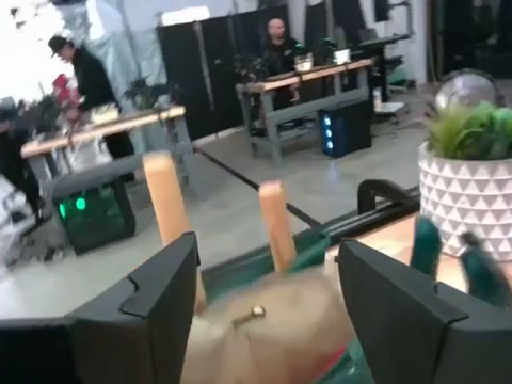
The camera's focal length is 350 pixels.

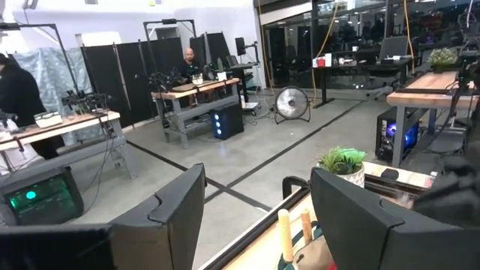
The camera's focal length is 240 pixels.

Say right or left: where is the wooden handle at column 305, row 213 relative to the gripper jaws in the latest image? right
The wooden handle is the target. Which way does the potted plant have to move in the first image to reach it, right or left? left
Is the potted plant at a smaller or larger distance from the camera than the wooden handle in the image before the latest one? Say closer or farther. farther
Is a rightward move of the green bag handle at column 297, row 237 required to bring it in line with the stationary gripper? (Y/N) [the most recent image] N
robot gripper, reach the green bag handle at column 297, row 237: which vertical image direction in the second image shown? down
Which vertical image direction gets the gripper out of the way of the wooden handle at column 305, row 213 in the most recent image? up
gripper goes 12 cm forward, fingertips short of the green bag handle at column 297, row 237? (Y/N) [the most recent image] Y
